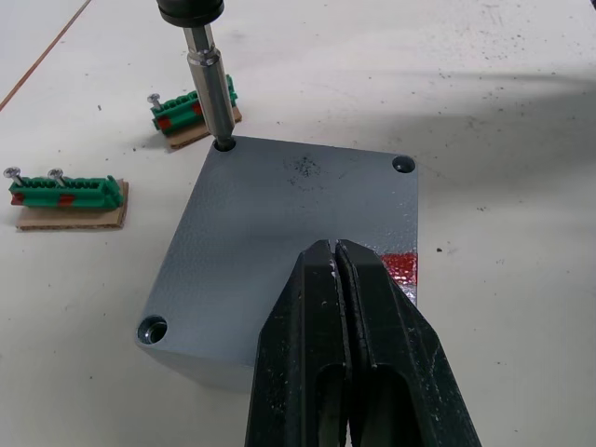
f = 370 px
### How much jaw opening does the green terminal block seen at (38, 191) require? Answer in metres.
0.014 m

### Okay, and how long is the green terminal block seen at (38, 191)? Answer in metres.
0.050 m

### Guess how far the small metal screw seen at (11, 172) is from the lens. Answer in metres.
0.166 m

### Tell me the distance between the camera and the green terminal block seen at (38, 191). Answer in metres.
0.171 m

